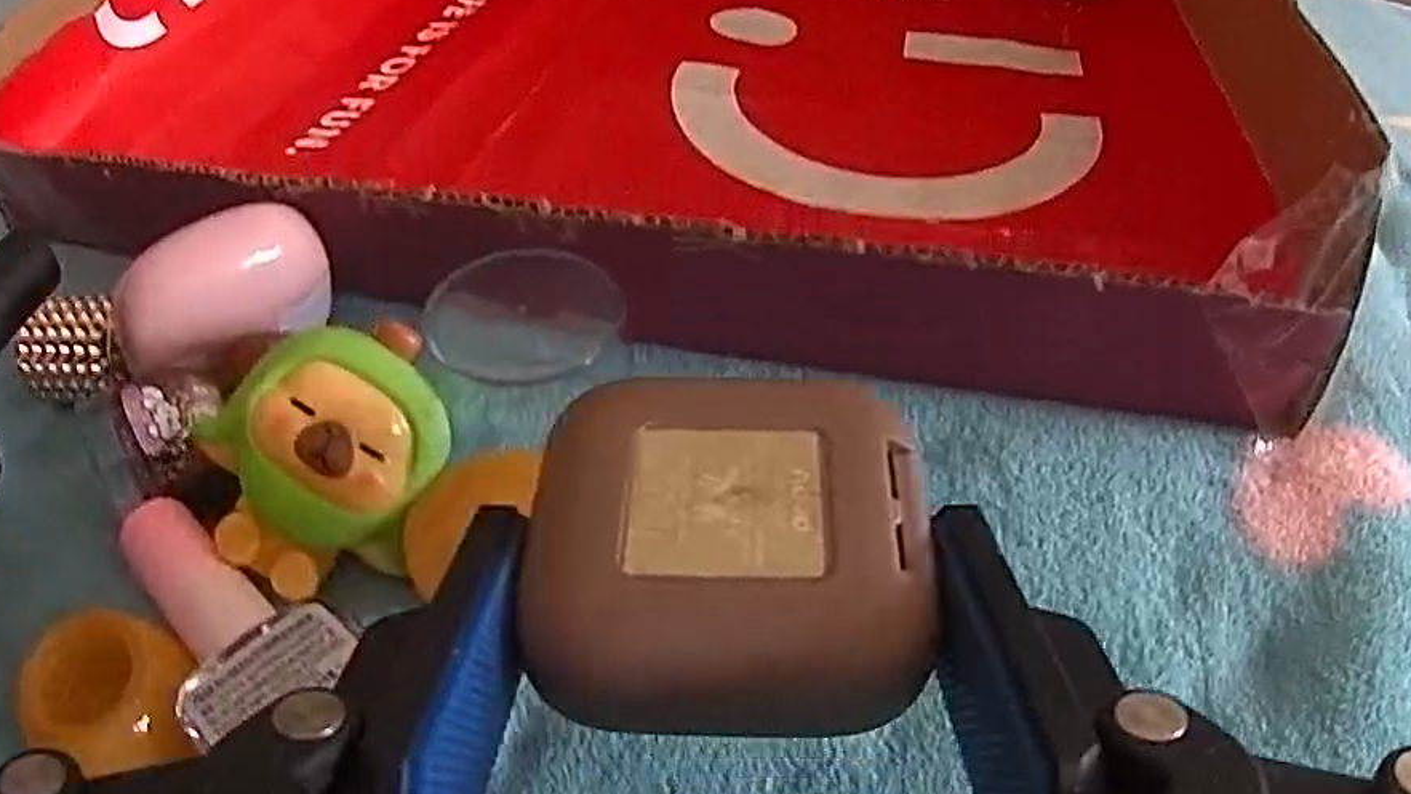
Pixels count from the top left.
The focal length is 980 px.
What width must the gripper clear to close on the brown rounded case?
approximately 4.6 centimeters
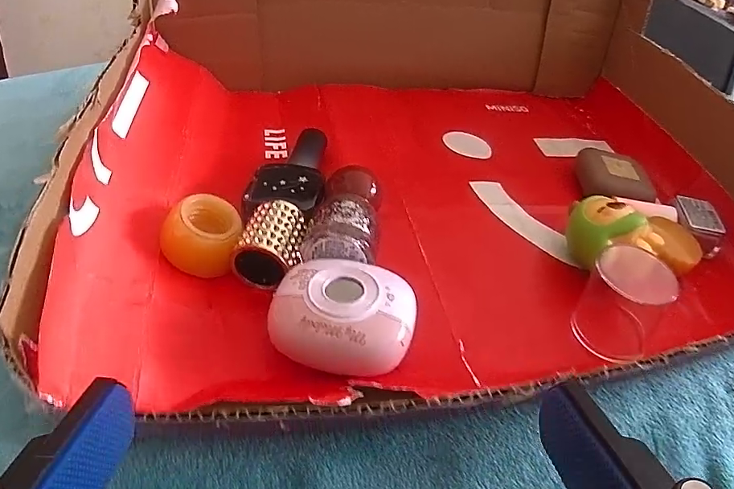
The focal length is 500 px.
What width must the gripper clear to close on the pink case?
approximately 5.0 centimeters
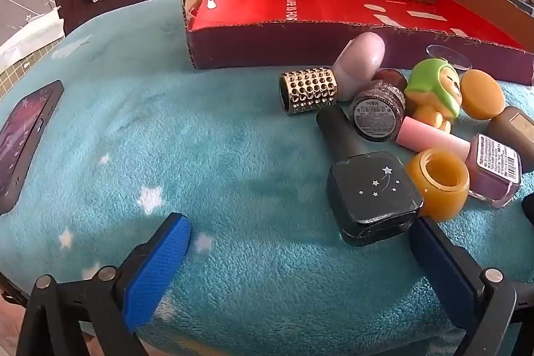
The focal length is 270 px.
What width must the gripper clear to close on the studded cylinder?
approximately 2.4 centimeters
